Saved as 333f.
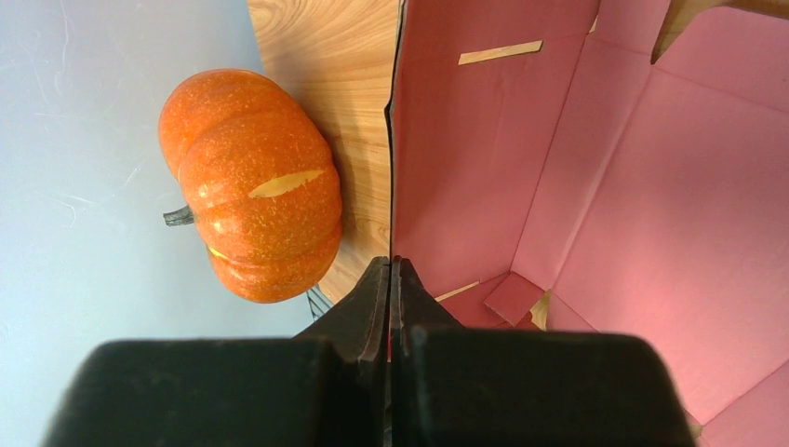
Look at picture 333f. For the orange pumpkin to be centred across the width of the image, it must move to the right.
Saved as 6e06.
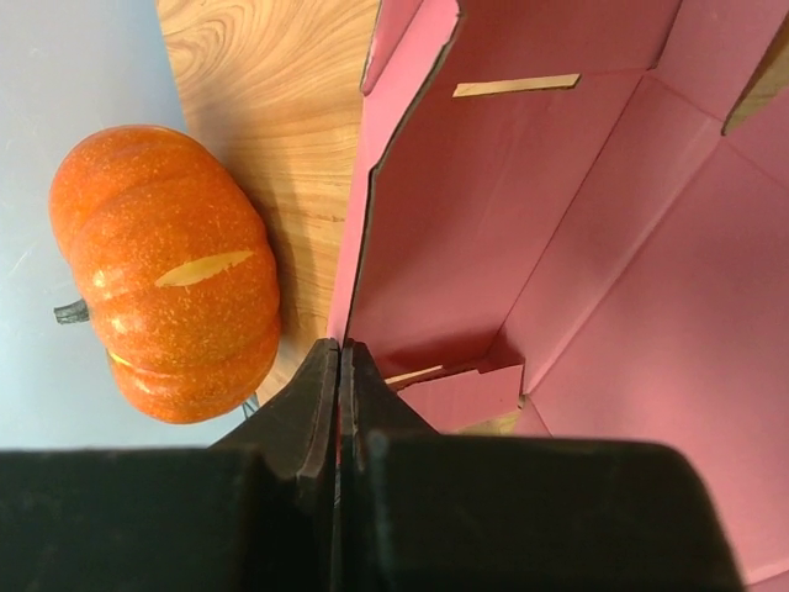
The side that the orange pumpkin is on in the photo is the left.
